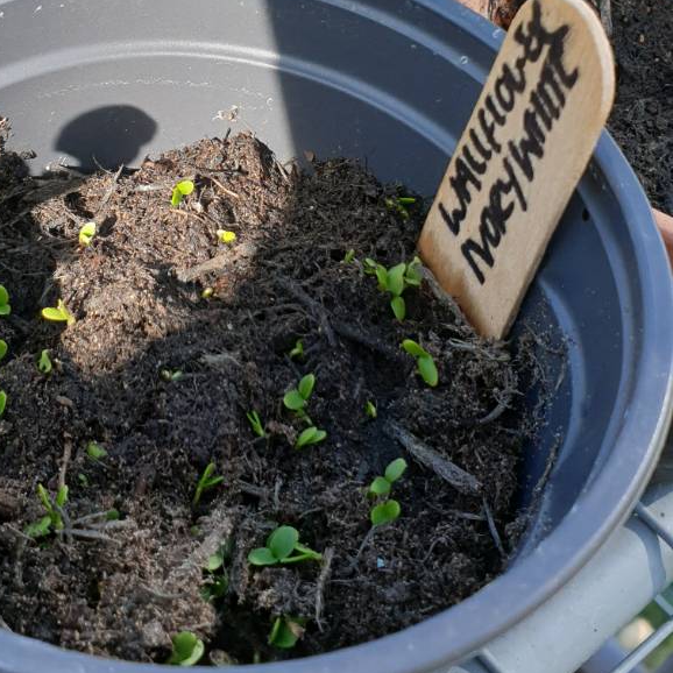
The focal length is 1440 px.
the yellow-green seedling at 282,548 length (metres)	0.014
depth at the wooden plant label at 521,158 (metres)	0.295
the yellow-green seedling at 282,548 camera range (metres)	0.294
